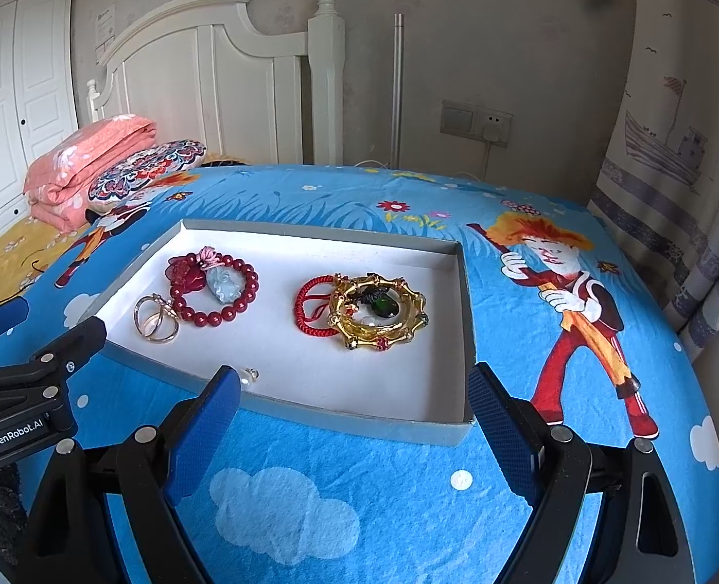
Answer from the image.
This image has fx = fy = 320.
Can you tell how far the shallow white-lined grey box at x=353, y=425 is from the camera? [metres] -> 0.157 m
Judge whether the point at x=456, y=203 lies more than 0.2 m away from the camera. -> Yes
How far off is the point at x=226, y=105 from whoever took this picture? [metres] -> 0.824 m
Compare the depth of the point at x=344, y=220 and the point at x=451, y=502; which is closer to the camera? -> The point at x=451, y=502
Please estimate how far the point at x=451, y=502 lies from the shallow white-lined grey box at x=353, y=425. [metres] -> 0.070 m
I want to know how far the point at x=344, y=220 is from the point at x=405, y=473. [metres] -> 0.281 m
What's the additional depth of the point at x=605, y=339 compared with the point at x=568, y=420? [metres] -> 0.053 m
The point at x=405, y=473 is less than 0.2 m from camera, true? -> Yes
